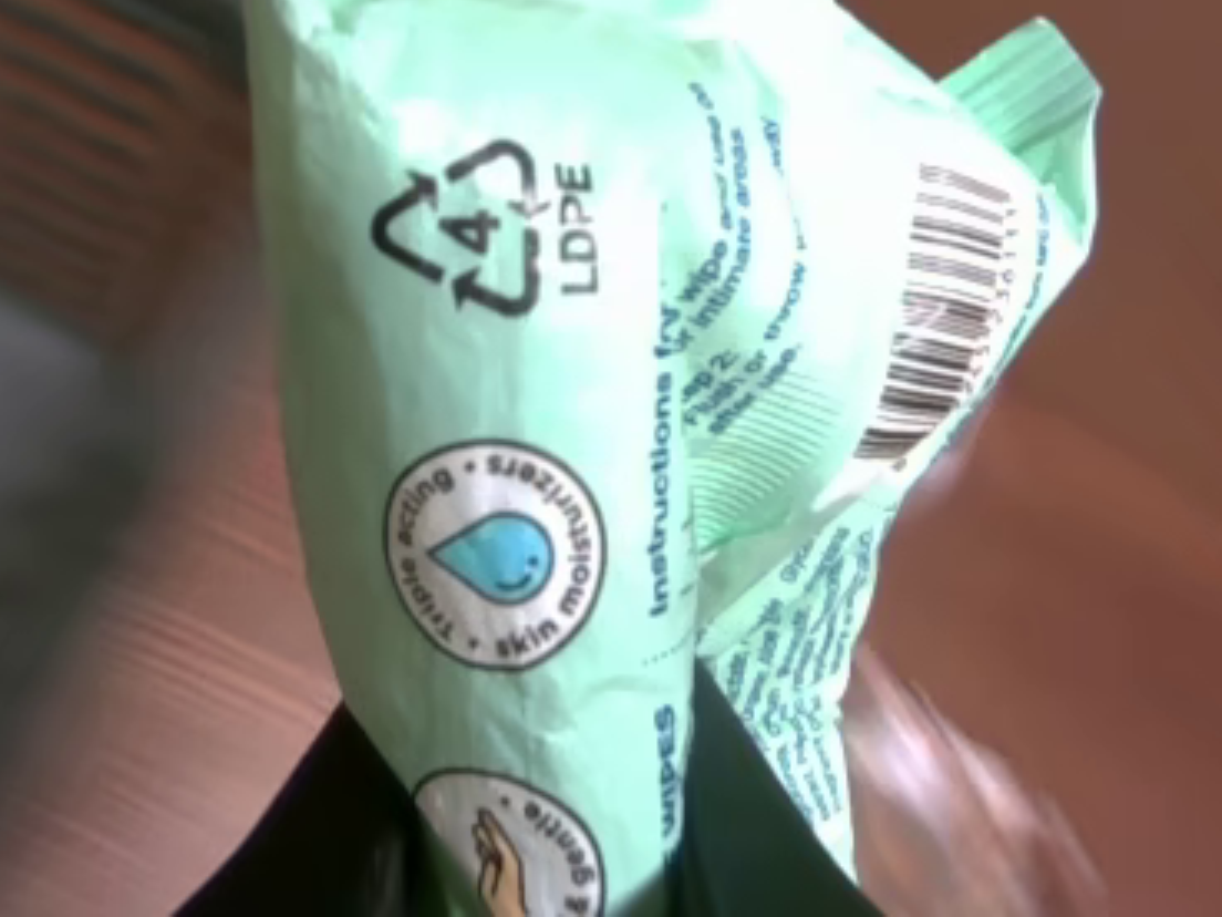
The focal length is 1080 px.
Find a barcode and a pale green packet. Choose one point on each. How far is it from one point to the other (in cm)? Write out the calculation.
Barcode: pixel (964, 230), depth ≈ 9.5 cm
Pale green packet: pixel (596, 141), depth ≈ 6.3 cm
Gap across the image ≈ 3.5 cm
Depth gap = 9.5 - 6.3 = 3.2 cm
Straight-line distance = sqrt(gap across the image^2 + depth gap^2) = sqrt(3.5^2 + 3.2^2) = 4.7 cm
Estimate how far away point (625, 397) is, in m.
0.06
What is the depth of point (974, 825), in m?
0.59
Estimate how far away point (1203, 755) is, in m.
0.67
